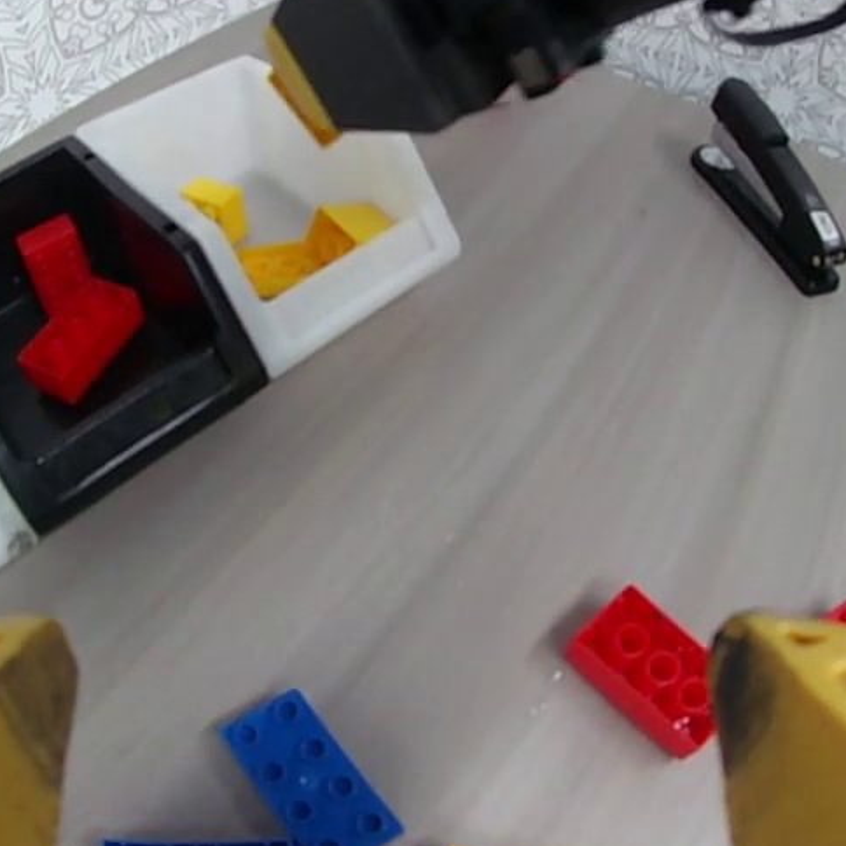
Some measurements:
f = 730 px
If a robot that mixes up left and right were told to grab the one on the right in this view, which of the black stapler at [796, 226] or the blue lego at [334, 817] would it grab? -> the blue lego
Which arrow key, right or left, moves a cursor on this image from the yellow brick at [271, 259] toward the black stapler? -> right
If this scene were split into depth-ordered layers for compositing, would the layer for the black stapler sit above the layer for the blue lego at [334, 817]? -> no
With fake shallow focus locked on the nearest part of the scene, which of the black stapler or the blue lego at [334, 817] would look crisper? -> the blue lego
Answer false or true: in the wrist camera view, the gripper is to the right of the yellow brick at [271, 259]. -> true
